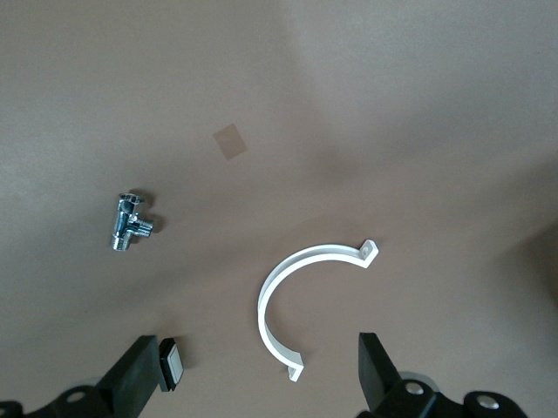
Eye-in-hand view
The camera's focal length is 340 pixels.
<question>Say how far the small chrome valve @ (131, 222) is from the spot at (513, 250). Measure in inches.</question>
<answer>17.8</answer>
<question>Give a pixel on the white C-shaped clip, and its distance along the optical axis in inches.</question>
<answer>(268, 297), 14.9 in</answer>
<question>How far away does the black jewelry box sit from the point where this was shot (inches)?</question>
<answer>Black jewelry box not visible.</answer>
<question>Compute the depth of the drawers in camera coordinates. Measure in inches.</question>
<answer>Not in this picture.</answer>
